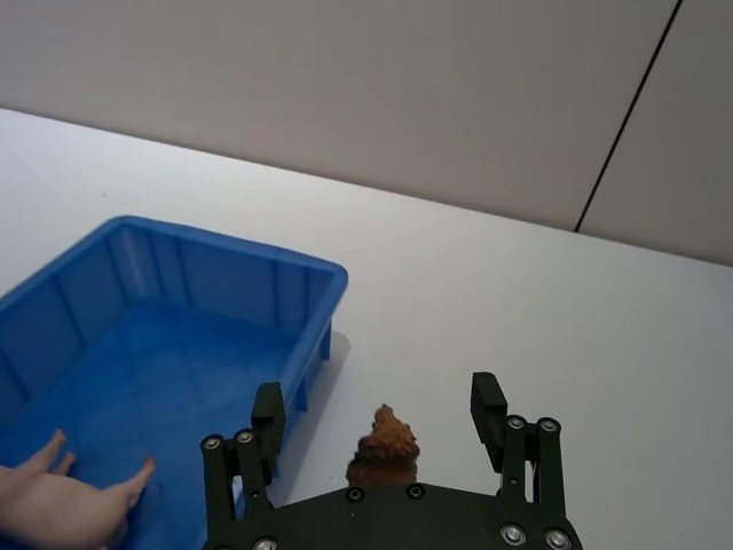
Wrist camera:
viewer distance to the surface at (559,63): 42.1 cm.
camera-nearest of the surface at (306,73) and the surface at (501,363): The surface at (501,363).
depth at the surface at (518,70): 43.3 cm.
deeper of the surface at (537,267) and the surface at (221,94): The surface at (221,94).
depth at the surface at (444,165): 50.9 cm.
